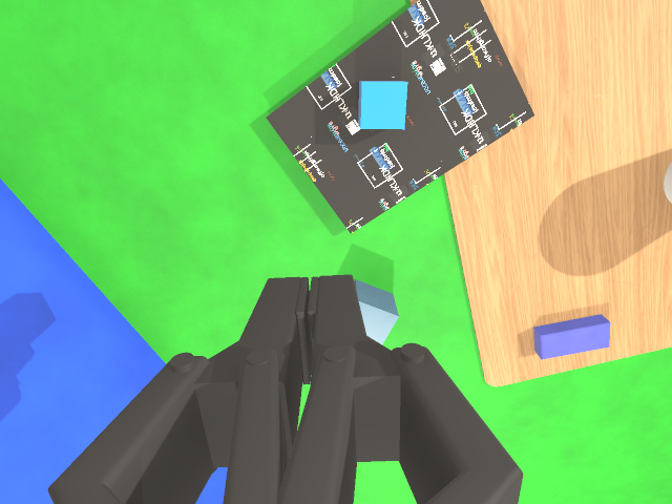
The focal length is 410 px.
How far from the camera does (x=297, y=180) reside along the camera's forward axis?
0.351 m

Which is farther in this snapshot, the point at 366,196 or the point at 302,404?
the point at 302,404

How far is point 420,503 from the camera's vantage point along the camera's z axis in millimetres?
77

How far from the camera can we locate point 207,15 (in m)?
0.302

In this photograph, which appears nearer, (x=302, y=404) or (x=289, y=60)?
(x=289, y=60)

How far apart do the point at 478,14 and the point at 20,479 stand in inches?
17.05

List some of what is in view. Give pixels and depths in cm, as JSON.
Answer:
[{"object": "book", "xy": [441, 112], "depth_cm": 31.6}, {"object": "block", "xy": [382, 104], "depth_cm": 28.4}]

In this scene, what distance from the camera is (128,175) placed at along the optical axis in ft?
1.146

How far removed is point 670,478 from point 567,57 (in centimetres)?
52.0

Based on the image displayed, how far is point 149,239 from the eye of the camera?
1.223 feet

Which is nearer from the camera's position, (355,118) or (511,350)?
(355,118)

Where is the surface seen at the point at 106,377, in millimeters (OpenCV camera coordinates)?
(-198, 108, 355)

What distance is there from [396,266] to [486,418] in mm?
221

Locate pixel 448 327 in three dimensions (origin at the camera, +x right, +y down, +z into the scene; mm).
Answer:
(113, 75, 412)

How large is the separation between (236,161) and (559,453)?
1.596ft

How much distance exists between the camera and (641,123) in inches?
13.05

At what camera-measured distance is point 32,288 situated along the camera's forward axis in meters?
0.329

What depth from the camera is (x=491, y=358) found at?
1.395 ft
